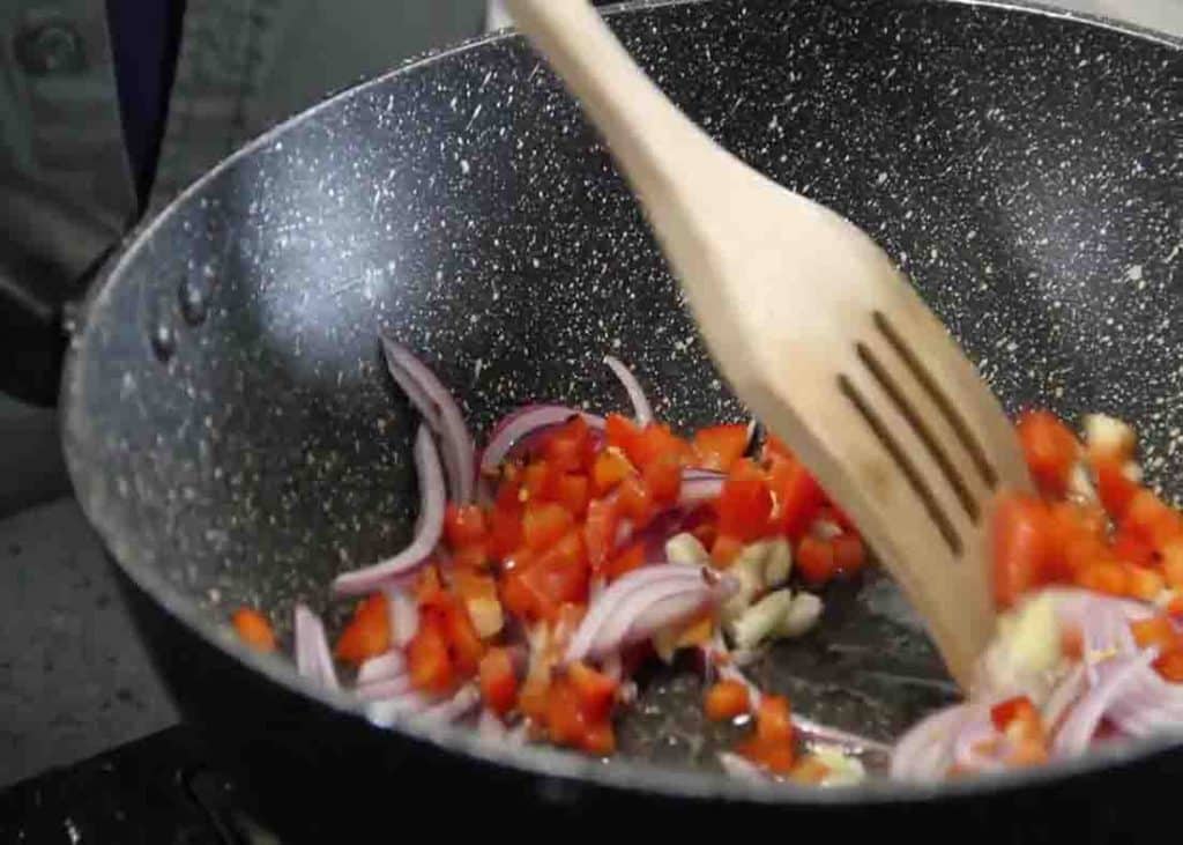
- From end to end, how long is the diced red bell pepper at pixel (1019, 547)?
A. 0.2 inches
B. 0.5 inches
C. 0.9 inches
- C
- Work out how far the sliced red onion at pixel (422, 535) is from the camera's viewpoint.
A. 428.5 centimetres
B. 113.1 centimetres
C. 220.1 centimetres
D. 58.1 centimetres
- D
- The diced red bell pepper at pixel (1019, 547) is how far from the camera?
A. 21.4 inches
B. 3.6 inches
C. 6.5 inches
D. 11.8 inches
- A
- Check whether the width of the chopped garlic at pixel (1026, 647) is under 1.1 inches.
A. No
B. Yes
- B
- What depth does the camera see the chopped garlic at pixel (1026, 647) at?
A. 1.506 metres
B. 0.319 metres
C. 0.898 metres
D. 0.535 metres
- D
